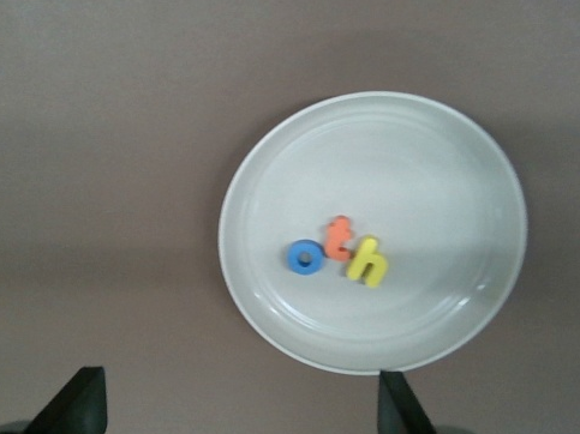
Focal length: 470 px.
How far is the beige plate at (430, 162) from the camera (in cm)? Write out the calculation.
Physical size ≈ 19.8 cm
Edge pixels: (218, 252), (525, 214)
Size in the image = √((525 - 218)² + (252 - 214)²) = 309 px
Distance = focal length · physical size / size in the image = 470 · 19.8 / 309 = 30.1 cm
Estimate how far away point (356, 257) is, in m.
0.32
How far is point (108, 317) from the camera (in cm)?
35.9
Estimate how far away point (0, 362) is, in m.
0.38
